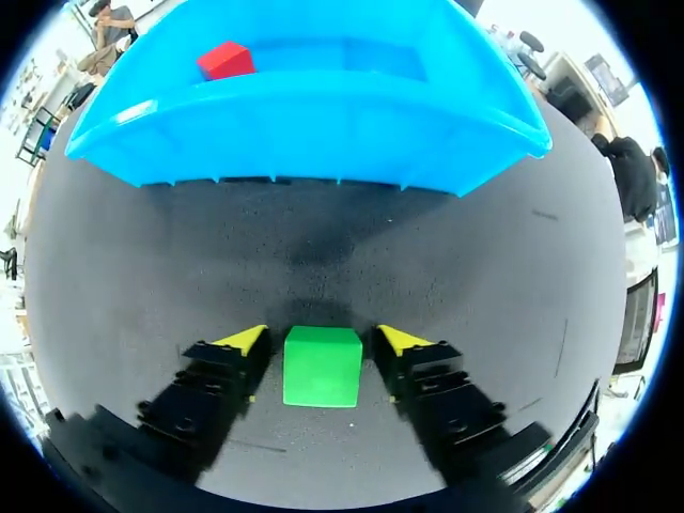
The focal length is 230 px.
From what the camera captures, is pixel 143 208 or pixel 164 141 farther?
pixel 143 208

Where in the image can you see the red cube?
(223, 59)

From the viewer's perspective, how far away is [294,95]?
0.165 ft

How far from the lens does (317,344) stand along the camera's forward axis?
0.079 meters

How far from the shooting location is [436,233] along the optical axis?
0.113 metres

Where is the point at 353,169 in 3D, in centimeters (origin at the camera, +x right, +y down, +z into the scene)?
(1.1, -3.7, 10.1)

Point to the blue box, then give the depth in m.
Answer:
[322, 119], 0.063 m

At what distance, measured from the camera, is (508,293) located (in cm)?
10.9

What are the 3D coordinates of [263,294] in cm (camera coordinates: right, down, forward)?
(-3.3, 2.3, 10.8)

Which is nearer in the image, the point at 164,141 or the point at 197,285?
the point at 164,141

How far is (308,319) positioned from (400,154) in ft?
0.280

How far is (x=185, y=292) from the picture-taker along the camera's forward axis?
4.20 inches

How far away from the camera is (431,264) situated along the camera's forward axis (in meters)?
0.111

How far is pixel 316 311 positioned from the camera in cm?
10.7

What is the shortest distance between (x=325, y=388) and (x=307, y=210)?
0.275ft

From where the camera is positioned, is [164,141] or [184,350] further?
[184,350]

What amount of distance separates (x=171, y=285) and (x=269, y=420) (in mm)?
95

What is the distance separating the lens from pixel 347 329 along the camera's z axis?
0.102 m

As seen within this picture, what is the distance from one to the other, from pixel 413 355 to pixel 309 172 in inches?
3.70
